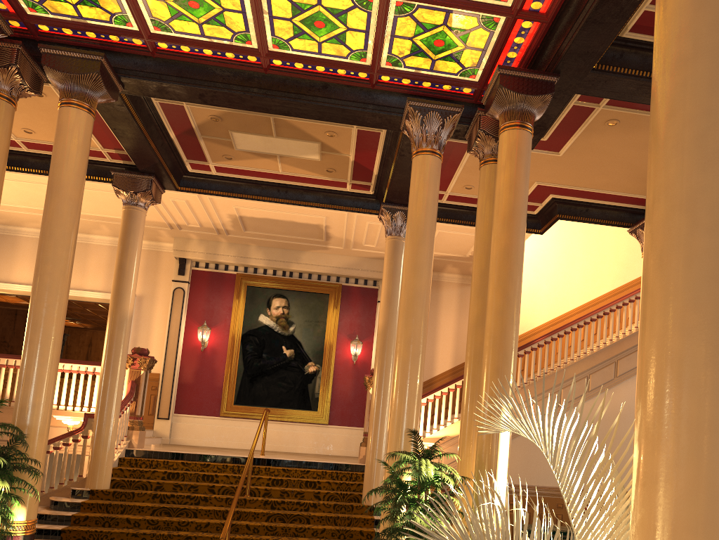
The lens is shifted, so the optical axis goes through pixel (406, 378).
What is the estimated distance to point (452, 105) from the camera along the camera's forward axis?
7.03 meters

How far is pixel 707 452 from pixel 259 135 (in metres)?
8.78

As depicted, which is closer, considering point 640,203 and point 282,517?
point 282,517

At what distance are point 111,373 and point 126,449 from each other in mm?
1642

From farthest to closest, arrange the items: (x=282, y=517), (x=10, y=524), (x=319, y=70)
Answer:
(x=282, y=517), (x=319, y=70), (x=10, y=524)

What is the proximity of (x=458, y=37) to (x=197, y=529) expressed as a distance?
23.4 feet

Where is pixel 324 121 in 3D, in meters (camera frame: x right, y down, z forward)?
(-1.09, -3.22, 7.64)

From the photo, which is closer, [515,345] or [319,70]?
[515,345]

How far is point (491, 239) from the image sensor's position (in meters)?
7.11

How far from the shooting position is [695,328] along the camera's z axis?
1303 mm

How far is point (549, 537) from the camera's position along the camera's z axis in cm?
173

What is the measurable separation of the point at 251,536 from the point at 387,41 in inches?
258

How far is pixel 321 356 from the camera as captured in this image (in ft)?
48.6

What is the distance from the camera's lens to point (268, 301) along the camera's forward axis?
14.8 meters

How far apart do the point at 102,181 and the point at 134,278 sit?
1.88 metres

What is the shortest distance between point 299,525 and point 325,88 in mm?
5960

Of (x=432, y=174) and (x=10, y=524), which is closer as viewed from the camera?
(x=10, y=524)

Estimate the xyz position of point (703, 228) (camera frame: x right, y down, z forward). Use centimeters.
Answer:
(64, -33, 132)

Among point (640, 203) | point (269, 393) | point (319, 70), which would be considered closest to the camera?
point (319, 70)

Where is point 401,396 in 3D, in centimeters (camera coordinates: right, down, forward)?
(-6, 20, 683)

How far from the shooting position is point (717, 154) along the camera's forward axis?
4.34 ft

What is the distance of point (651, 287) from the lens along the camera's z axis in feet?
4.65

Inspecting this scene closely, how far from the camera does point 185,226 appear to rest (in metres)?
13.4
